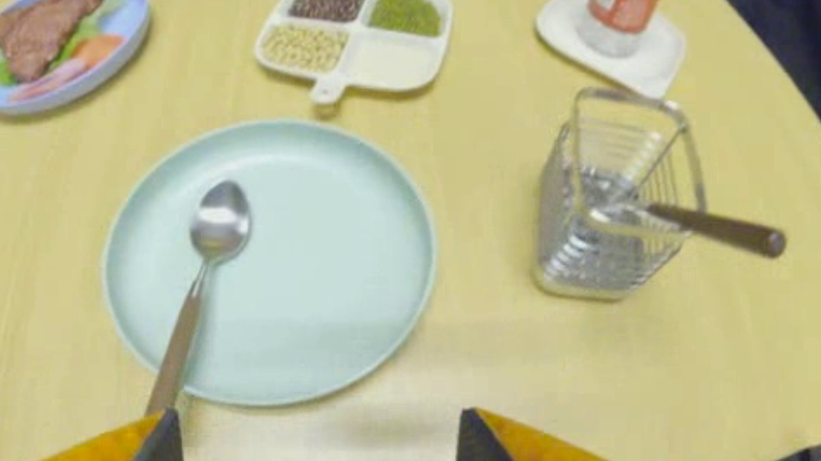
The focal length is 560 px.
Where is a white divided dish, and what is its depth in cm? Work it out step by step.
Position in the image: (357, 35)
Edges: (260, 32), (445, 51)
Apparent size = √((445 - 260)² + (51 - 32)²) = 186 px
Actual size ≈ 16.4 cm
Distance from the camera = focal length × actual size / apparent size = 560 × 16.4 / 186 = 49.4 cm
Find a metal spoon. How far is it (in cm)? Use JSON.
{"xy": [222, 217], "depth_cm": 35.4}
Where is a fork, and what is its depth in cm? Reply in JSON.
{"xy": [704, 226], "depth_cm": 21.3}
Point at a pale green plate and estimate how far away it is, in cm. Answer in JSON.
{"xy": [323, 274], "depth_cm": 33.9}
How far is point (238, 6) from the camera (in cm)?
53.7
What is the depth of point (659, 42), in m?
0.47
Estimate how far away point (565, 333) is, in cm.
30.5
